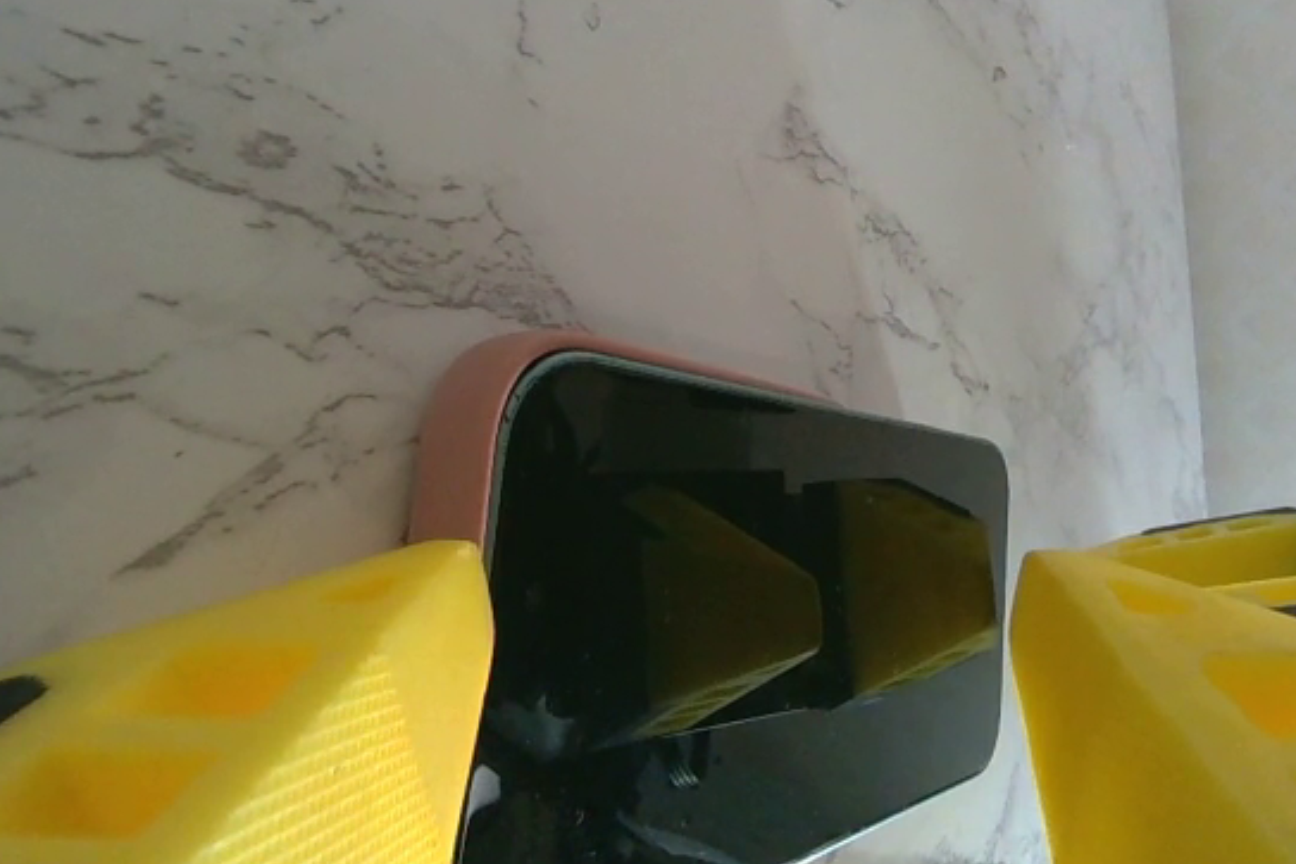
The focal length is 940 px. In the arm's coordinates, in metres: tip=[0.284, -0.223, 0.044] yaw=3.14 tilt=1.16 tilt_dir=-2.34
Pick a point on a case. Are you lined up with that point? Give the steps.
Case: pixel (456, 439)
Going straight down, the gripper lands at: (574, 581)
Gap right in the image ≈ -0.014 m
Gap up in the image ≈ 0.015 m
Image right, in the arm's axes = (cos(yaw), sin(yaw)) = (cos(3.14), sin(3.14)) = (-1.000, 0.002)
Image up, in the arm's axes = (-sin(yaw), cos(yaw)) = (-0.002, -1.000)
Move = gap right · image right + gap up · image up = -0.014 · (-1.000, 0.002) + 0.015 · (-0.002, -1.000) = (0.014, -0.015) m
Target = tip + move = (0.284, -0.223) + (0.014, -0.015) = (0.298, -0.238) m
Length of the move = √(0.014² + (-0.015)²) = 0.021 m
Lined up (within 0.02 m)? 0.021 ≥ 0.02, so no
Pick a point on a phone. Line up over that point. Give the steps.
Phone: pixel (770, 548)
Going straight down, the gripper lands at: (574, 581)
Gap right in the image ≈ 0.041 m
Gap up in the image ≈ 0.002 m
Image right, in the arm's axes = (cos(yaw), sin(yaw)) = (cos(3.14), sin(3.14)) = (-1.000, 0.002)
Image up, in the arm's axes = (-sin(yaw), cos(yaw)) = (-0.002, -1.000)
Move = gap right · image right + gap up · image up = 0.041 · (-1.000, 0.002) + 0.002 · (-0.002, -1.000) = (-0.041, -0.002) m
Target = tip + move = (0.284, -0.223) + (-0.041, -0.002) = (0.243, -0.225) m
Length of the move = √((-0.041)² + (-0.002)²) = 0.041 m
Lined up before the move (within 0.02 m)? 0.041 ≥ 0.02, so no
